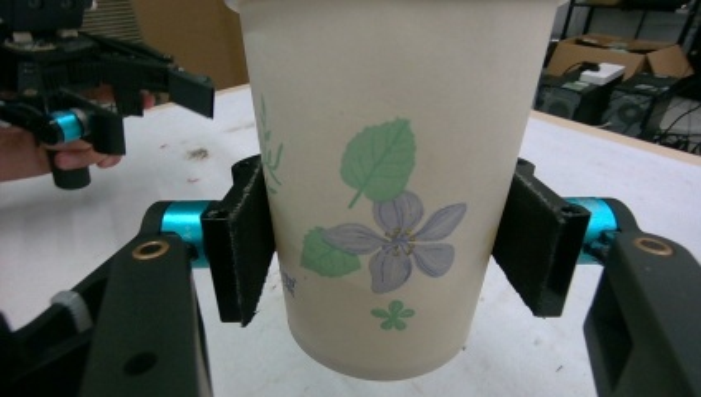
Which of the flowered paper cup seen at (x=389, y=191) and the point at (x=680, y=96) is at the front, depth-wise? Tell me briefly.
The closer one is the flowered paper cup seen at (x=389, y=191).

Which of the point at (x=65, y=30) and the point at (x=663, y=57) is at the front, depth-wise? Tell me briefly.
The closer one is the point at (x=65, y=30).

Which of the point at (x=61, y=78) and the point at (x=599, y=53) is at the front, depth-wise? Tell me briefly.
The closer one is the point at (x=61, y=78).

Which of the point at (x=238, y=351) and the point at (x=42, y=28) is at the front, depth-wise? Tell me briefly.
The closer one is the point at (x=238, y=351).

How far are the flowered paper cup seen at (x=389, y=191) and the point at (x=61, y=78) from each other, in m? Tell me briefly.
That's roughly 0.252 metres.

